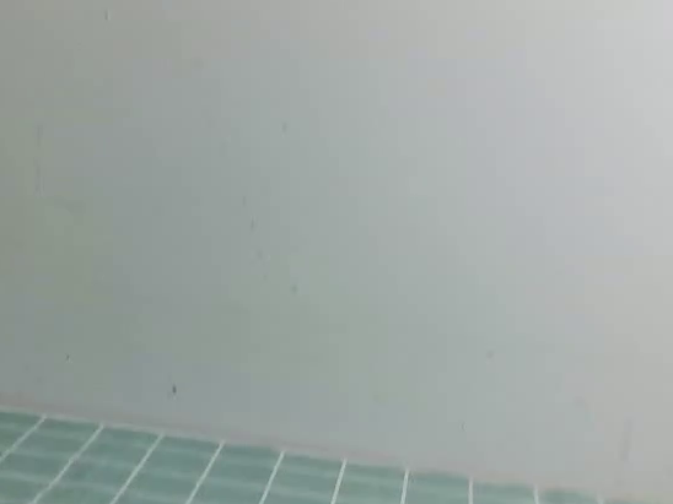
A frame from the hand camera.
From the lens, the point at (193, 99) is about 781 millimeters away.
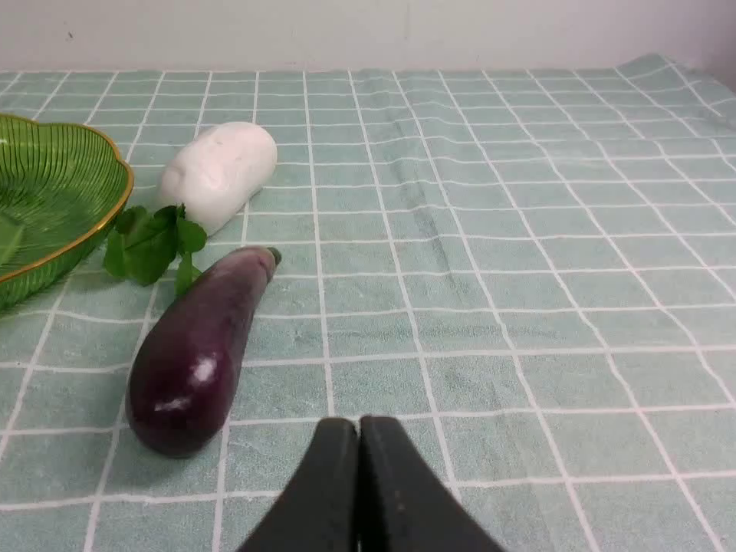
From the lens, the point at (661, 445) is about 309 millimeters away.
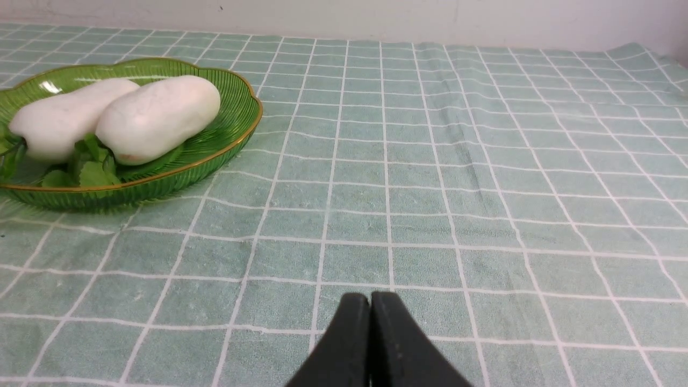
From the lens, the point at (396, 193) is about 402 millimeters away.
